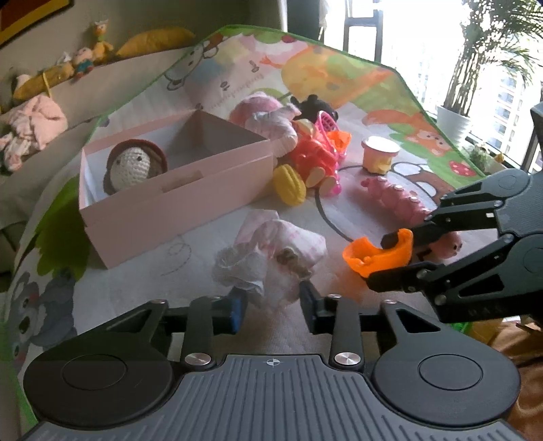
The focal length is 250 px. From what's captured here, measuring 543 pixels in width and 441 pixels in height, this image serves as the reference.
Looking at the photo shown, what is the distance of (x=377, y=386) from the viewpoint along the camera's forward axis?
48 mm

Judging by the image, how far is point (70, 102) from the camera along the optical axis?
880 millimetres

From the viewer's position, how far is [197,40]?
1.010 metres

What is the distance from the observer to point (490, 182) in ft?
0.471

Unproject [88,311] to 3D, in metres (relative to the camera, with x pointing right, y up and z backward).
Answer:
(-0.154, -0.072, -0.163)

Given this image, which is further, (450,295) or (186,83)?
(186,83)

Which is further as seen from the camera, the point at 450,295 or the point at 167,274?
the point at 167,274

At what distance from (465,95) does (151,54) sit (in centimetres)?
211.4

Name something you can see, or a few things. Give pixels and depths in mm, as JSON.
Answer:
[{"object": "crumpled checked cloth", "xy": [272, 251], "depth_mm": 124}]

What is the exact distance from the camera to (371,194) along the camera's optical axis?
0.918 feet

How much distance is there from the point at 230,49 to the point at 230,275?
77.3 centimetres

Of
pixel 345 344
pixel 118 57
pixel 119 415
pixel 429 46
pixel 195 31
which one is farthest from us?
pixel 429 46

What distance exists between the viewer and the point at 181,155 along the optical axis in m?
0.368

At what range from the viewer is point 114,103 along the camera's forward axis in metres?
0.993

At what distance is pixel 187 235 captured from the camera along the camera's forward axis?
0.238m

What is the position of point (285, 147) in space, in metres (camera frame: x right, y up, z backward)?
(0.015, 0.089, -0.284)

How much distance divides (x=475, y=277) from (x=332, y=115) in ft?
1.144

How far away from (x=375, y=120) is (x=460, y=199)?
44.9cm
